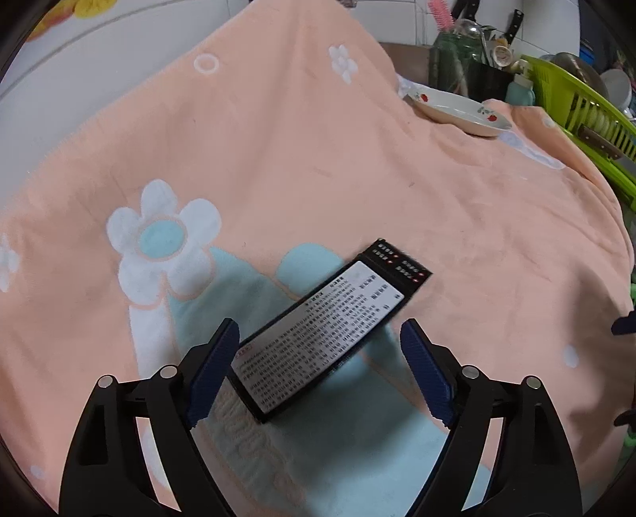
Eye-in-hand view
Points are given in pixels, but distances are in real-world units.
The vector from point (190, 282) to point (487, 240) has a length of 9.2 inches.
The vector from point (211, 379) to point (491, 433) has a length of 5.9 inches.
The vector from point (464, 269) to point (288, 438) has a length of 6.1 inches.
